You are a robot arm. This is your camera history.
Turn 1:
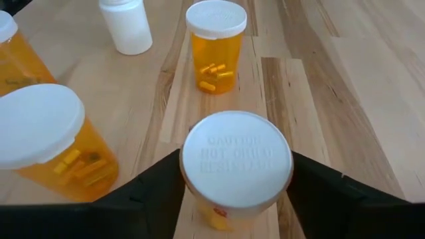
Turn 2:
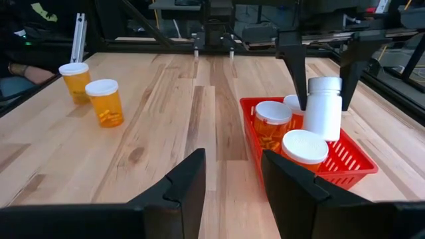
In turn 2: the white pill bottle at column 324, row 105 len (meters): 0.064
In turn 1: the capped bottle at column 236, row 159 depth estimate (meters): 0.088
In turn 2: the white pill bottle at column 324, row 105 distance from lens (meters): 0.229
